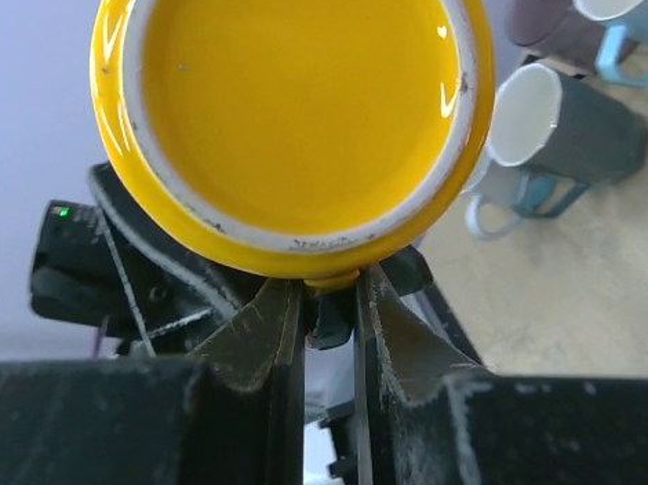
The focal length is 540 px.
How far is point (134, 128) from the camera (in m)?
0.098
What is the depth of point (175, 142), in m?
0.102
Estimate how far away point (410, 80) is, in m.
0.109
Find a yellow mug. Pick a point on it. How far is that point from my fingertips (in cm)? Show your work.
Where the fingertips would meet: at (332, 265), depth ≈ 14.9 cm
Yellow mug: at (294, 81), depth ≈ 10.6 cm
Forward = object depth - fingertip depth = 10.6 - 14.9 = -4.3 cm
Right of the fingertips ≈ -0.7 cm
Down from the fingertips ≈ -4.1 cm
Total distance = sqrt(forward^2 + right^2 + down^2) = sqrt((-4.3)^2 + (-0.7)^2 + (-4.1)^2) = 6.0 cm
